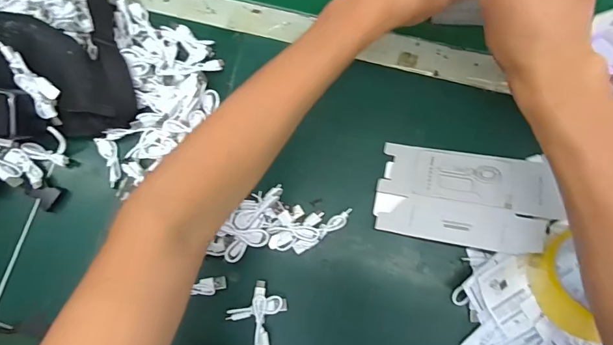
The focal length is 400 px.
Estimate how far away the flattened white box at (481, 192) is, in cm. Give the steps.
Opposite edges: (375, 193), (565, 213)
Actual size ≈ 19.7 cm
Size in pixels = sqrt((565 - 375)^2 + (213 - 193)^2) = 191 px
Depth = focal length * actual size / size in pixels = 400 * 19.7 / 191 = 41.3 cm
